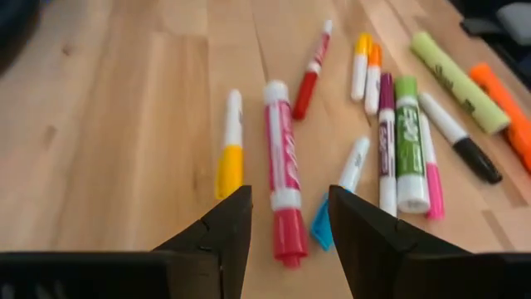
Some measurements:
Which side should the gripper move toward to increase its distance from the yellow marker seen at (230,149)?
right

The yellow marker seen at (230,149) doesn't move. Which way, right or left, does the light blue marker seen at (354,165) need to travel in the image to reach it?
left

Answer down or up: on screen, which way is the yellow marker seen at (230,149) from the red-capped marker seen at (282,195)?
up

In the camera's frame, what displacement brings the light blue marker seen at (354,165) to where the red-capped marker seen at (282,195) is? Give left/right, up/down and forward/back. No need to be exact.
left 47 millimeters / down 14 millimeters / back 29 millimeters

